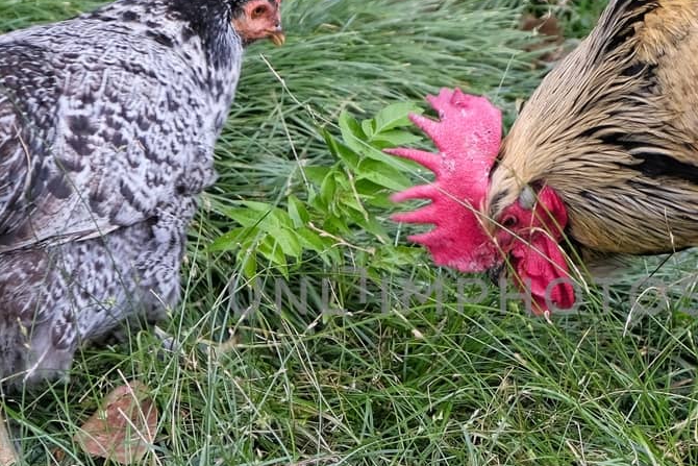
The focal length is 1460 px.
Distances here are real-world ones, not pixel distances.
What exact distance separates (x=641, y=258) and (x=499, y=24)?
1925mm

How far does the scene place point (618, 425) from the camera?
11.6 ft

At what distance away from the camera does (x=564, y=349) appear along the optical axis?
377 centimetres

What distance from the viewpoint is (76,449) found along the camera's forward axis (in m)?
3.78

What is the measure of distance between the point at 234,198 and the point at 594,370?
1.51 m

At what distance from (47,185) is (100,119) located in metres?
0.26

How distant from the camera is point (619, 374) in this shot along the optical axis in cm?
367

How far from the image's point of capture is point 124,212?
3815 millimetres

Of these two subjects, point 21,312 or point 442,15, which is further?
point 442,15

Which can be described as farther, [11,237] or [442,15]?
[442,15]

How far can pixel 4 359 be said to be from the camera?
375 cm

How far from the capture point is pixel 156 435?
3.67 m

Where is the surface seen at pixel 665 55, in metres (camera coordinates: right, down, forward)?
(0.77, -0.43, 3.51)

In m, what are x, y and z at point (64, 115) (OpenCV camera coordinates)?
(-0.72, -0.30, 3.77)

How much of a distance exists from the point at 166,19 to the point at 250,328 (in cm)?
96

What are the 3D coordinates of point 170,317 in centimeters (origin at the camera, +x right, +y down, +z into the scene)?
(-49, 23, 407)

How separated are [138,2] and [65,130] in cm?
74

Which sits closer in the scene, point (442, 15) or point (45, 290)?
point (45, 290)

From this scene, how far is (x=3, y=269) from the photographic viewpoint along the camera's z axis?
366cm

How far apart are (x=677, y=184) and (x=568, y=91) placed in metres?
0.37

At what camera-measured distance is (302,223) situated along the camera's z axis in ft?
13.2
